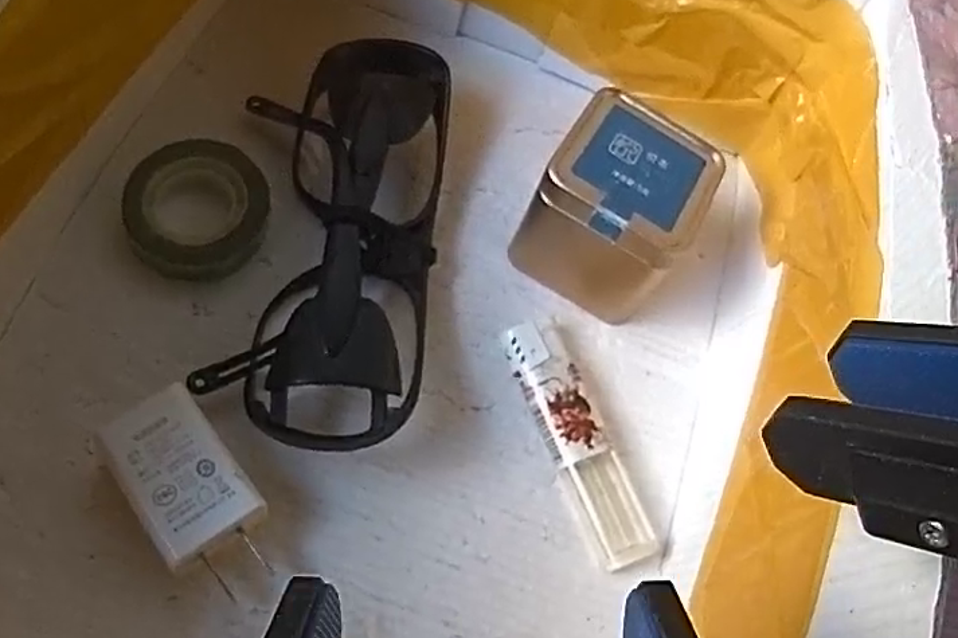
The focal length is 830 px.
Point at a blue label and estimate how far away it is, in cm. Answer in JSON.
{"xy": [638, 172], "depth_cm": 23.7}
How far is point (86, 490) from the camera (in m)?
0.21
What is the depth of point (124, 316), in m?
0.24
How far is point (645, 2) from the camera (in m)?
0.26
